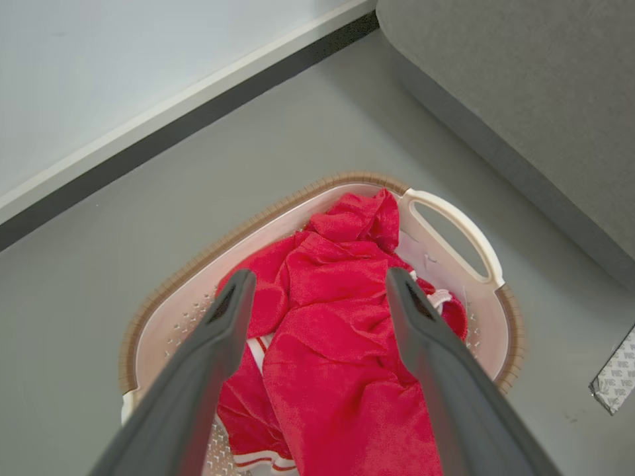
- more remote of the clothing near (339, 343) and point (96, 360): point (96, 360)
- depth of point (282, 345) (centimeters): 28
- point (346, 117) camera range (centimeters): 55
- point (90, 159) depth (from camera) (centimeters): 43
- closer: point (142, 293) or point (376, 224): point (376, 224)
